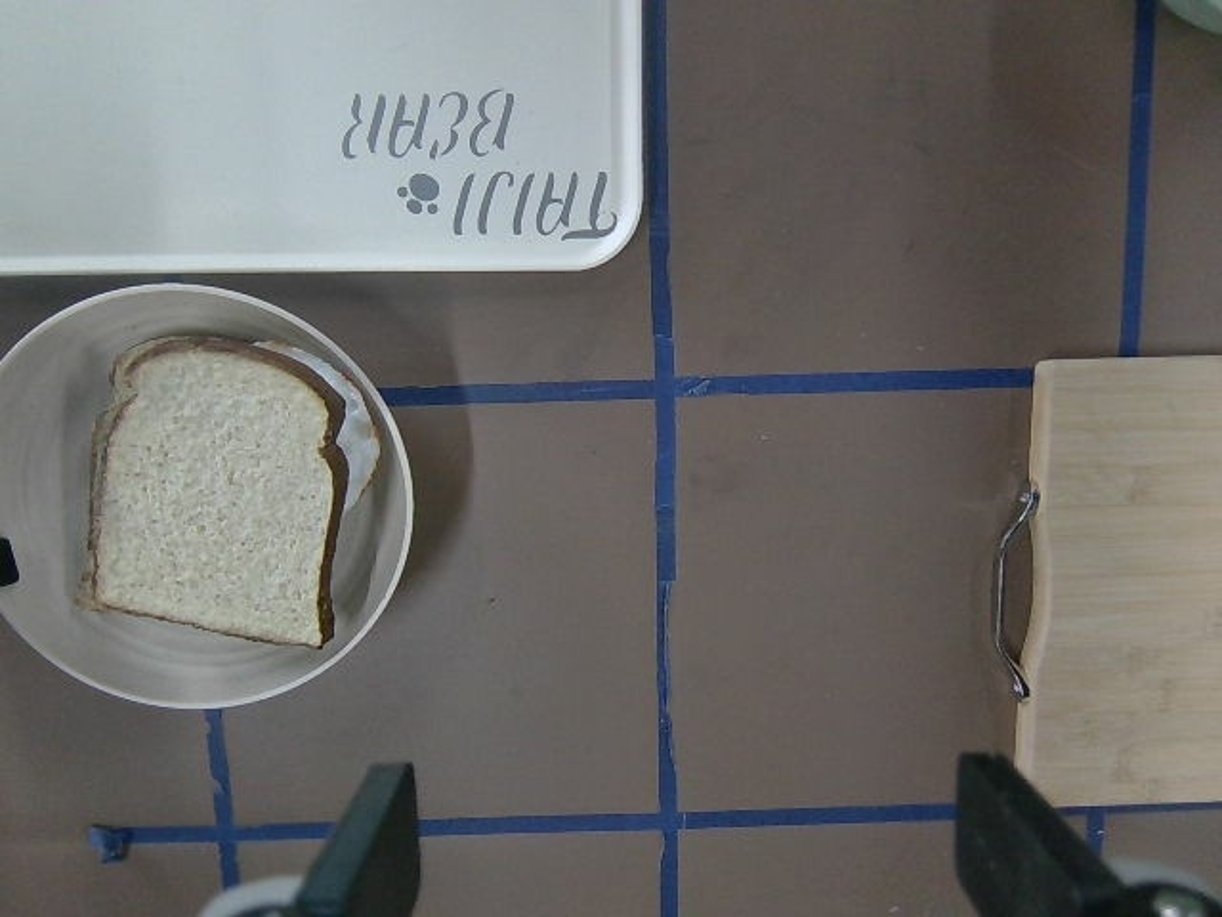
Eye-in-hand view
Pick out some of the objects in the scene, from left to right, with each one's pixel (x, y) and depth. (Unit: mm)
white bowl: [54, 381]; 422 mm
white plastic tray: [140, 136]; 432 mm
bread sandwich: [220, 470]; 412 mm
wooden cutting board: [1121, 656]; 463 mm

